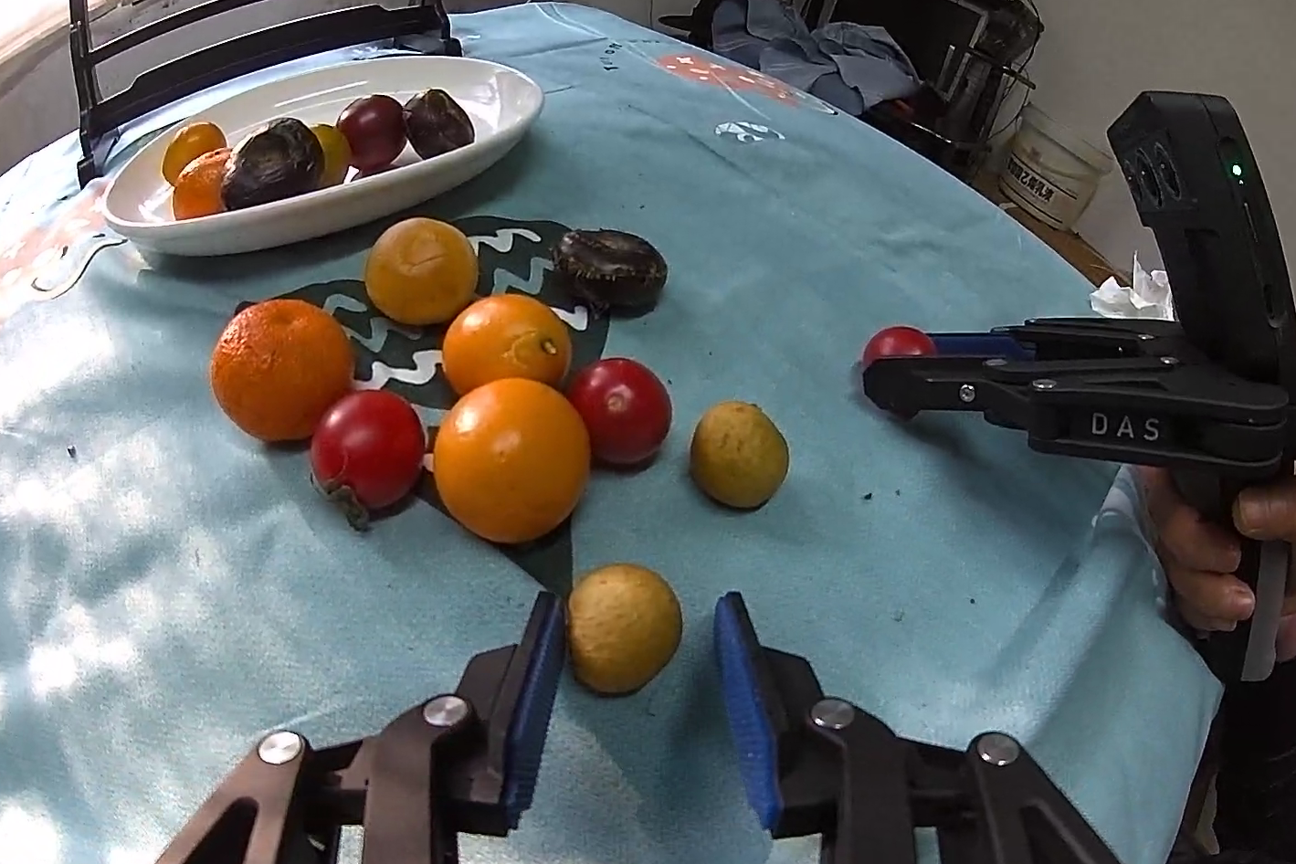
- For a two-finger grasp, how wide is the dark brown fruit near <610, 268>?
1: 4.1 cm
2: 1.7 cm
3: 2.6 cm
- 1
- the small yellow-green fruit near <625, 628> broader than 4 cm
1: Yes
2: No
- 2
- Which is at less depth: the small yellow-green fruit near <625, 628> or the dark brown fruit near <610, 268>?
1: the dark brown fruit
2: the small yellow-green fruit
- 2
